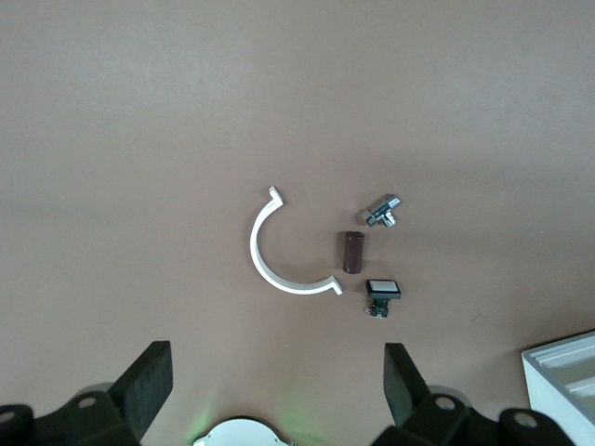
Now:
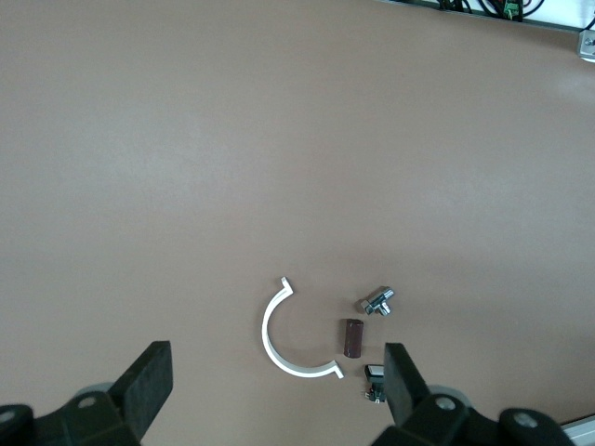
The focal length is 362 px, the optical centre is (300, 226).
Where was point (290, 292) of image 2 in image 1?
[280, 203]
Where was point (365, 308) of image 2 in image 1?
[367, 219]
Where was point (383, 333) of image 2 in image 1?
[387, 246]
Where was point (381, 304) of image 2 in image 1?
[385, 214]
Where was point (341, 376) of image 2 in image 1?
[340, 292]
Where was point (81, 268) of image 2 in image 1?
[42, 184]
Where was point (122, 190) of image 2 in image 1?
[70, 87]
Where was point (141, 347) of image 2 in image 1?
[123, 266]
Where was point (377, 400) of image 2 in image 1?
[379, 316]
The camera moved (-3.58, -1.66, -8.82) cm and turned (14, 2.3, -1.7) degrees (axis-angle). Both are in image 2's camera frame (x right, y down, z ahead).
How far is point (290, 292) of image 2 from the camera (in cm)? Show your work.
Same point in image 1: (280, 203)
Lens distortion: small
With the camera's turn undone = (280, 203) rotated by (-14, -2.3, 1.7) degrees = (264, 291)
Disparity in x = 264 - 290 = -26 px
Pixels from centre = 264 - 300 = -36 px
Depth = (focal length * move right - pixels from centre * move ahead) / disparity = (362 * (-3.58) - (-36) * (-8.82)) / (-26) = (-1295.96 - 317.52) / (-26) = -1613.48 / (-26) = 62.1 cm
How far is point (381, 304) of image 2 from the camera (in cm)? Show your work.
Same point in image 1: (385, 214)
Lens distortion: small
With the camera's turn undone = (385, 214) rotated by (-14, -2.3, 1.7) degrees = (370, 306)
Disparity in x = 370 - 381 = -11 px
Pixels from centre = 370 - 300 = 70 px
Depth = (focal length * move right - pixels from centre * move ahead) / disparity = (362 * (-3.58) - 70 * (-8.82)) / (-11) = (-1295.96 - (-617.4)) / (-11) = -678.56 / (-11) = 61.7 cm
